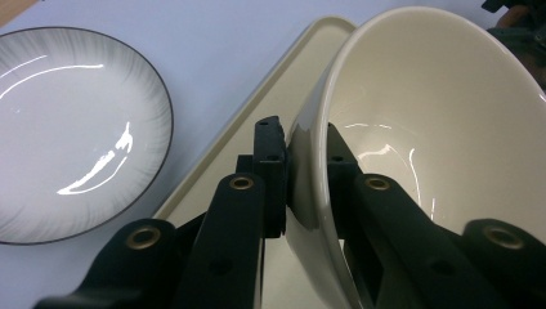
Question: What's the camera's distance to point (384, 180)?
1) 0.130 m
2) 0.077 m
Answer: 2

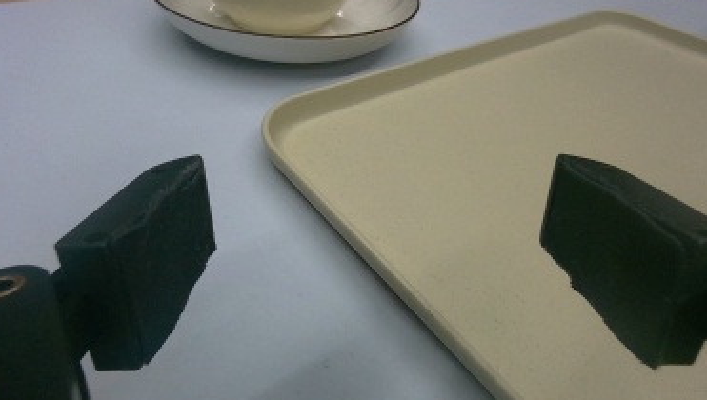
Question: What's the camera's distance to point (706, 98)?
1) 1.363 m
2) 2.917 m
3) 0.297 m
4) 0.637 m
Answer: 3

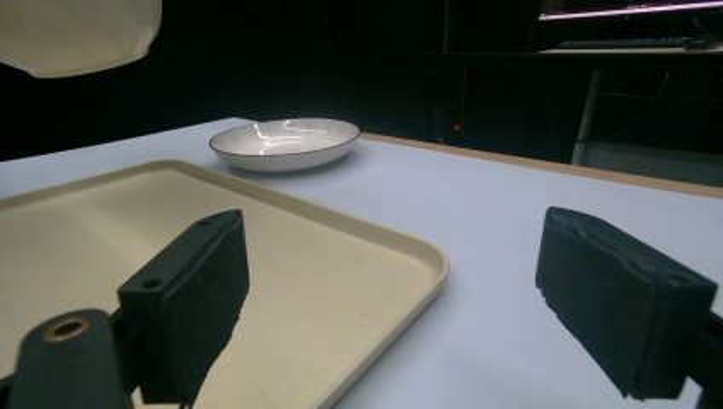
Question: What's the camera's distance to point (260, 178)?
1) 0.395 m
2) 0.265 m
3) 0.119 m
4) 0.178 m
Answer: 1

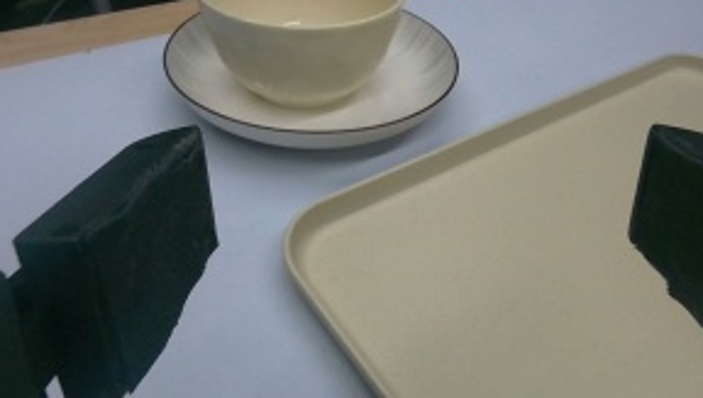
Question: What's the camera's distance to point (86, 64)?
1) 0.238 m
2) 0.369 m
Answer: 2

